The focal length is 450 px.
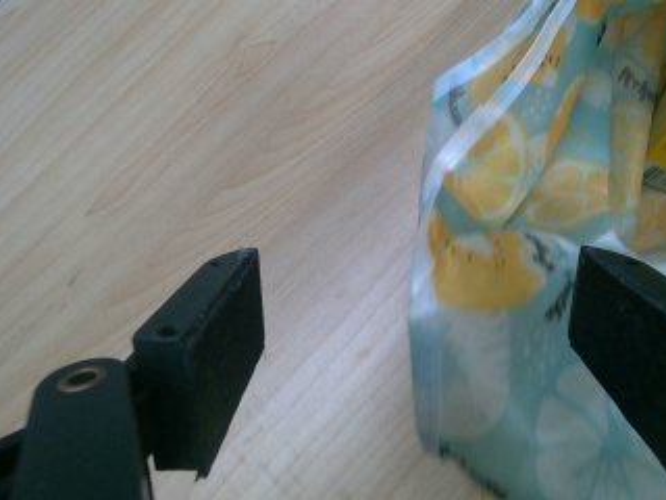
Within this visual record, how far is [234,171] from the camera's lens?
0.892ft

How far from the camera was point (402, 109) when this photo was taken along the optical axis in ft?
0.85

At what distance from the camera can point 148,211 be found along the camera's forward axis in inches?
10.94

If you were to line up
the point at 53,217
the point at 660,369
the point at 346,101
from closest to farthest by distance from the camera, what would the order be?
the point at 660,369
the point at 346,101
the point at 53,217

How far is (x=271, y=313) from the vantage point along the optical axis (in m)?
0.25

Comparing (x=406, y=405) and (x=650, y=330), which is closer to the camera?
(x=650, y=330)

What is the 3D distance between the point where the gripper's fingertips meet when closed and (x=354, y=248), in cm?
13.3

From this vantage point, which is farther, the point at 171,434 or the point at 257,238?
the point at 257,238

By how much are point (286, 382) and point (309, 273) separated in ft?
0.19

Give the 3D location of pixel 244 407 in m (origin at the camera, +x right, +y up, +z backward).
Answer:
(-0.045, -0.081, -0.238)

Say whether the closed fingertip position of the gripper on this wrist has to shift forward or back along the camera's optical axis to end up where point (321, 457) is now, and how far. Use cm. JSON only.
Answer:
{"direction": "forward", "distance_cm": 11.1}

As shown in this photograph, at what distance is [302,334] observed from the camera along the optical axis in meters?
0.24

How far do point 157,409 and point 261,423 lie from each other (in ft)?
0.57

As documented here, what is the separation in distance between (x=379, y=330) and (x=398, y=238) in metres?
0.05

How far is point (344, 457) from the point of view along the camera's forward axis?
0.22 meters

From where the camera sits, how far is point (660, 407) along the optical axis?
0.07 metres

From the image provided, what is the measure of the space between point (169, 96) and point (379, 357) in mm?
209

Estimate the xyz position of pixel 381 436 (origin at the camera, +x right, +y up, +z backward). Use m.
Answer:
(0.024, -0.091, -0.220)

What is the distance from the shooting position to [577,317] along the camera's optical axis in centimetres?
9.4

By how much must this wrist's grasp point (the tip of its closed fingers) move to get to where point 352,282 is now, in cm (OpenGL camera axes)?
(-0.8, -1.0, -12.8)

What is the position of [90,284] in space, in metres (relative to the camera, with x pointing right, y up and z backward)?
(-0.141, -0.020, -0.274)

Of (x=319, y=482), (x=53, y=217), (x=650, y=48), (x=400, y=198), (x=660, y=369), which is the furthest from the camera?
(x=53, y=217)

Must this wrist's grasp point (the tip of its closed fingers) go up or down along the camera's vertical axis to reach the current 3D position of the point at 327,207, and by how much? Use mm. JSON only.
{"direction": "up", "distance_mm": 31}

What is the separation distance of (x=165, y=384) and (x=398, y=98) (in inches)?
8.97

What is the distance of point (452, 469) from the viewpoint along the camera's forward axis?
0.21 m

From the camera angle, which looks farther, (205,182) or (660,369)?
(205,182)

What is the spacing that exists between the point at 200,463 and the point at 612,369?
0.250ft
